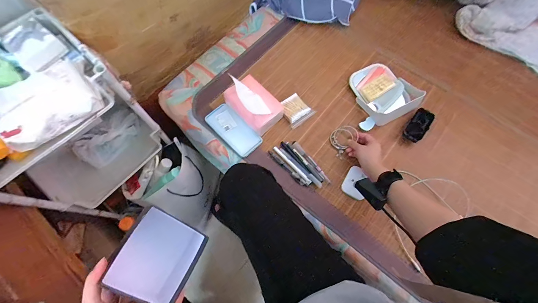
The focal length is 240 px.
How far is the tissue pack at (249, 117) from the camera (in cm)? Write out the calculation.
Edge pixels: (231, 85), (272, 126)
Physical span parallel to the image plane: about 15.7 cm
Span in the image = sqrt((272 - 231)^2 + (126 - 85)^2) = 58 px
Depth = focal length * physical span / span in the image = 240 * 15.7 / 58 = 65.0 cm
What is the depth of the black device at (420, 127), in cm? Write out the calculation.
Edge pixels: (429, 111), (407, 140)
Physical span parallel to the image plane: about 10.4 cm
Span in the image = sqrt((429 - 407)^2 + (140 - 111)^2) = 36 px
Depth = focal length * physical span / span in the image = 240 * 10.4 / 36 = 69.3 cm
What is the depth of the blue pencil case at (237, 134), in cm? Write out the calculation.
Edge pixels: (213, 110), (253, 150)
Physical span parallel to the image plane: about 15.9 cm
Span in the image = sqrt((253 - 213)^2 + (150 - 110)^2) = 57 px
Depth = focal length * physical span / span in the image = 240 * 15.9 / 57 = 66.9 cm
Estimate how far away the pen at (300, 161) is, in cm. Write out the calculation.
Edge pixels: (281, 141), (322, 185)
Physical span parallel to the image plane: about 16.0 cm
Span in the image = sqrt((322 - 281)^2 + (185 - 141)^2) = 60 px
Depth = focal length * physical span / span in the image = 240 * 16.0 / 60 = 64.0 cm
